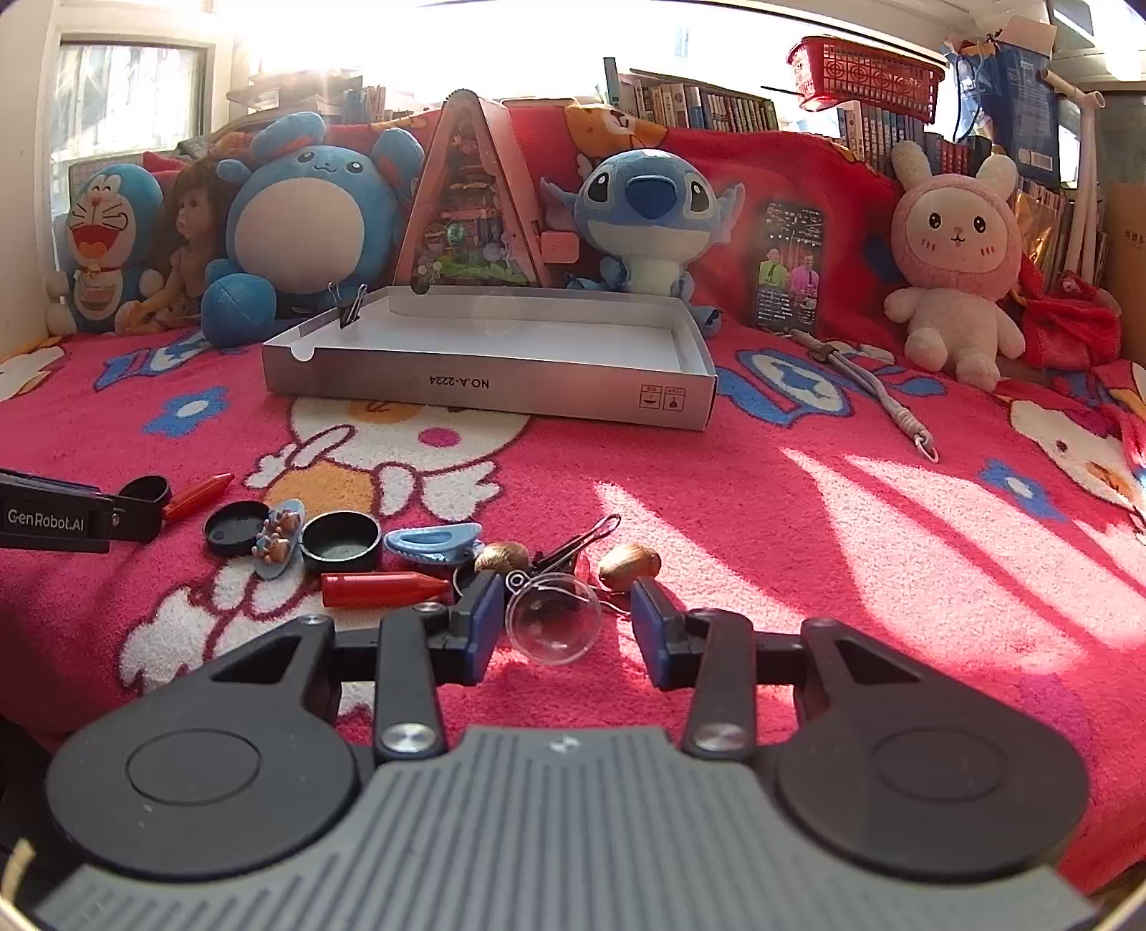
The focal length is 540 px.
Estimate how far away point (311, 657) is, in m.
0.072
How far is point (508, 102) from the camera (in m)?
0.559
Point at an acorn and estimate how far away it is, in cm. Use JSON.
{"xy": [618, 563], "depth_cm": 19.1}
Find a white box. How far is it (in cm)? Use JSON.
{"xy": [507, 341], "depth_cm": 45.3}
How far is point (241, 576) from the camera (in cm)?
17.9
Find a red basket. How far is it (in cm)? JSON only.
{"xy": [833, 69], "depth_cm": 48.7}
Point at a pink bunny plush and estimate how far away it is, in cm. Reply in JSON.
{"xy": [957, 247], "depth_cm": 42.7}
